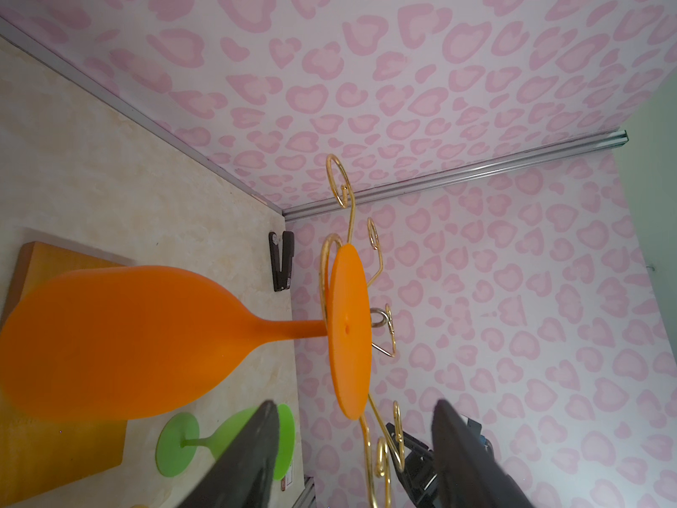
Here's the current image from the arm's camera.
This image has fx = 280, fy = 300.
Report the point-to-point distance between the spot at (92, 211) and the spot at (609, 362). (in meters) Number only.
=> 1.058
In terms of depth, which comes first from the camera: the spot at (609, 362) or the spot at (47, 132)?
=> spot at (47, 132)
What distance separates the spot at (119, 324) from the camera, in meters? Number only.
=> 0.144
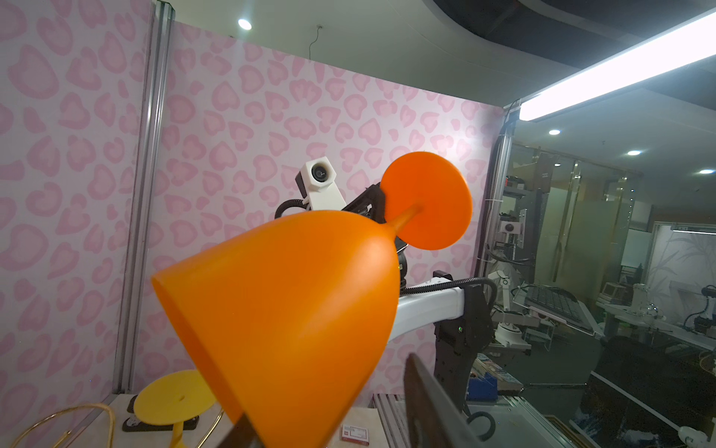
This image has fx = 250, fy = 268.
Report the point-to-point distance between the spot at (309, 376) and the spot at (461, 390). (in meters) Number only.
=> 0.479
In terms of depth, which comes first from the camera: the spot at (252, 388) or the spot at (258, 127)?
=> spot at (252, 388)
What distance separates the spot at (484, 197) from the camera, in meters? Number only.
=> 0.836
